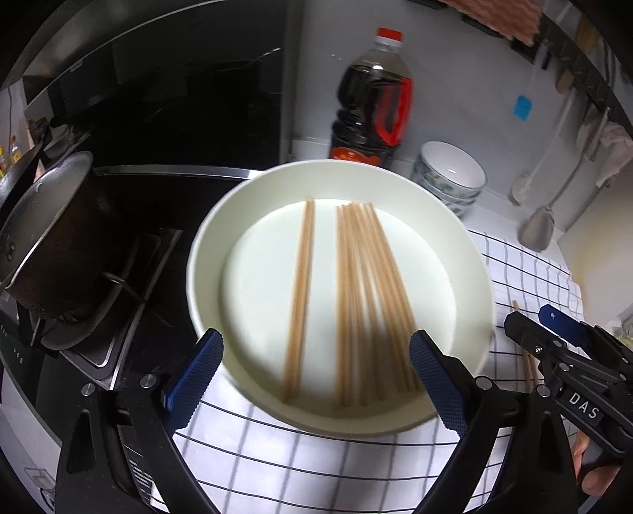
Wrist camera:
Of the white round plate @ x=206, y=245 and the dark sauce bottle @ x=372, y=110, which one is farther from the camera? dark sauce bottle
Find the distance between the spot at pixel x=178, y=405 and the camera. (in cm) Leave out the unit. 6.2
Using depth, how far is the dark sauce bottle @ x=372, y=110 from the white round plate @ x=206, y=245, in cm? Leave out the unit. 24.6
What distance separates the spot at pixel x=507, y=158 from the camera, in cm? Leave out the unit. 32.3
